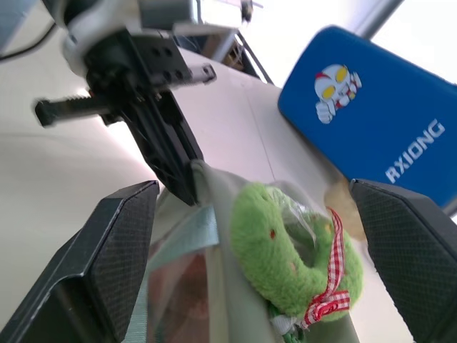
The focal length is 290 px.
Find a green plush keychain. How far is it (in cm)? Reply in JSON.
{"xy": [297, 287], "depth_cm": 10.3}
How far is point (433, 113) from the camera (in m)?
0.39
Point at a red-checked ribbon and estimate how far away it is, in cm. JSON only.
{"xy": [330, 301], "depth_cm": 10.6}
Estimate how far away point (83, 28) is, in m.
0.15
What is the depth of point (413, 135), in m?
0.40
